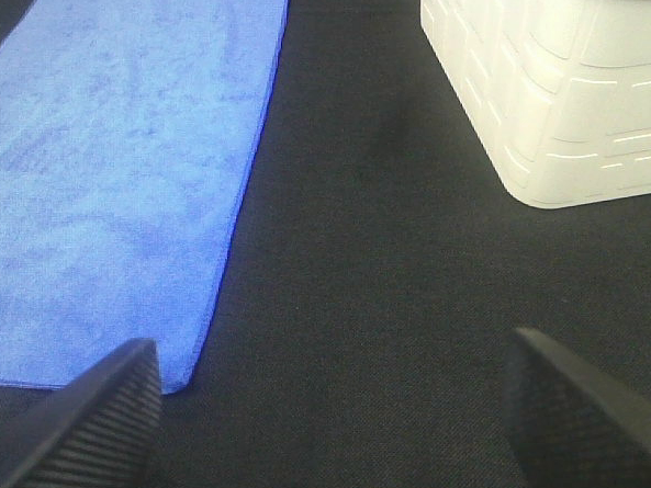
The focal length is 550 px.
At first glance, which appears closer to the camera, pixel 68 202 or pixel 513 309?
pixel 513 309

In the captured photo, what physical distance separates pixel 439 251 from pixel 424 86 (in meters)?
0.198

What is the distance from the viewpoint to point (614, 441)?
0.080 metres

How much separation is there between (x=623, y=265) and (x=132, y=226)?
373mm

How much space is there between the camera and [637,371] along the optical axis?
1.154ft

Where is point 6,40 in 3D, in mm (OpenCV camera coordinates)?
(-352, -225, 606)

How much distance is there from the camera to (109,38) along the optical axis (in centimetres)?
60.0

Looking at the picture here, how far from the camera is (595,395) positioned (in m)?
0.088

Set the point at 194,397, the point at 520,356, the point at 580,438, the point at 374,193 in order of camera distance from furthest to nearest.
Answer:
the point at 374,193 → the point at 194,397 → the point at 520,356 → the point at 580,438

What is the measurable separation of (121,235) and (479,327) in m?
0.280

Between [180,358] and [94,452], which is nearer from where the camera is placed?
[94,452]

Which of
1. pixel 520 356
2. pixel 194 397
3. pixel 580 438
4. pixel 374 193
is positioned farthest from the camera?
pixel 374 193

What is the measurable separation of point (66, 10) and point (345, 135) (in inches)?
15.32

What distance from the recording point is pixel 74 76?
1.845 feet

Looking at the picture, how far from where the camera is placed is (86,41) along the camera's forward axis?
59.9 cm

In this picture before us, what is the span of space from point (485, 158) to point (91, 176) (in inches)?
13.39

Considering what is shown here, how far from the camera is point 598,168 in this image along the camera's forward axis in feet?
1.293

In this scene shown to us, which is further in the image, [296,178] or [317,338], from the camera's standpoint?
[296,178]

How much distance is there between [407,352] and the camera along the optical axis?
1.205ft

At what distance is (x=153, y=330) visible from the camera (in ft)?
1.263

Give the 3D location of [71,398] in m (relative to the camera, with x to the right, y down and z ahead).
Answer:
(-0.041, 0.025, 0.091)

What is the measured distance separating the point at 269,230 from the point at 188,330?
0.101 m

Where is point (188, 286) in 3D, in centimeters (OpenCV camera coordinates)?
(-10.1, 3.1, 40.6)
